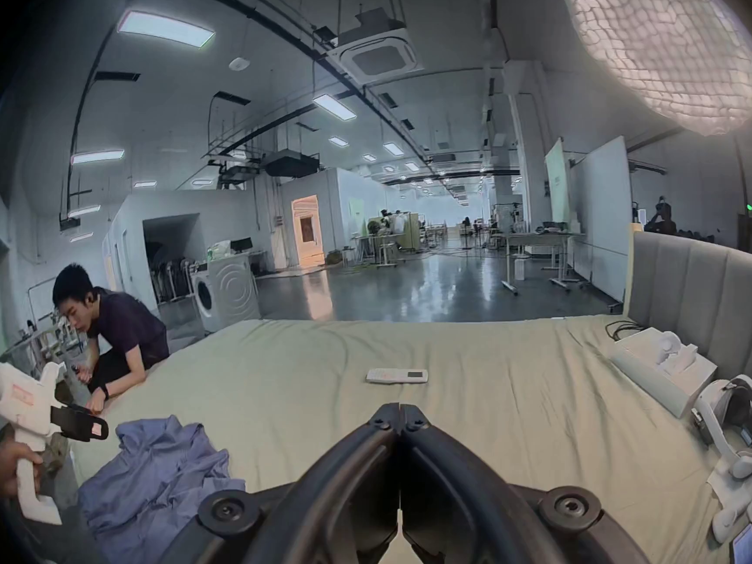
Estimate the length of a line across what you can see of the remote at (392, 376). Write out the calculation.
Physical size ≈ 15.9 cm
Edge pixels: (366, 376), (427, 376)
Size in the image = 427 - 366 = 61 px
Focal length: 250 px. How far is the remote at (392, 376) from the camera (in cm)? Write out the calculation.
Distance = focal length · physical size / size in the image = 250 · 15.9 / 61 = 65.2 cm
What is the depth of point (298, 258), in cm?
732.6
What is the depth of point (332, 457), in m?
0.066
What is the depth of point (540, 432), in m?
0.382
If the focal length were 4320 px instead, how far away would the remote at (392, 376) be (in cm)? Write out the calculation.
Distance = focal length · physical size / size in the image = 4320 · 15.9 / 61 = 1126.0 cm
